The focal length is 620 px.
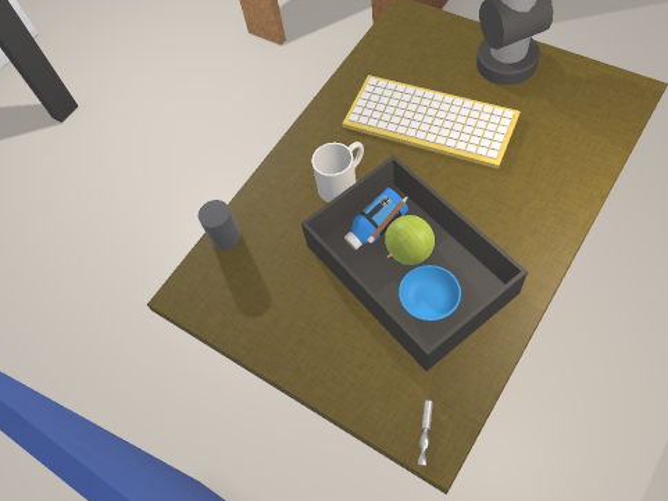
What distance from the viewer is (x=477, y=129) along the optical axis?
3.729 feet

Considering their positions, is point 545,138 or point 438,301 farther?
point 545,138

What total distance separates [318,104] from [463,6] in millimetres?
1460

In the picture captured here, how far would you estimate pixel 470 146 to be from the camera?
1.120 meters

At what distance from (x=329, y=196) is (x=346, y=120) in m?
0.181

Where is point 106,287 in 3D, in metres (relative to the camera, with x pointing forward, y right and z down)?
(1.969, -0.732, 0.121)

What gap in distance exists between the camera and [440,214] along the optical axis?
1.031 metres

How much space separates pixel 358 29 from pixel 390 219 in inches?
63.81

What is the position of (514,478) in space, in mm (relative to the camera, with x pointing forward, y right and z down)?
(1563, 461, 581)

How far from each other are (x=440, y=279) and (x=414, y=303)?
5.8 centimetres

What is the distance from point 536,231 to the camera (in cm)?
104.0

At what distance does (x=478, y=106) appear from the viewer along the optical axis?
3.816 feet

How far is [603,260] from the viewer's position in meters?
1.839

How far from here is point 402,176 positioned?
1066 millimetres

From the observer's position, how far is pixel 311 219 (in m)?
1.010

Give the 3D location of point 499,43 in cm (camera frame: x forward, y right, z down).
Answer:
(112.3, 29.4, -36.8)

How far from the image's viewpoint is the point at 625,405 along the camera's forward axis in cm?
162.5

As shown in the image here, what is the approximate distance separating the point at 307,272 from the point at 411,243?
0.190 metres

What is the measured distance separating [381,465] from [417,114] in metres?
0.934
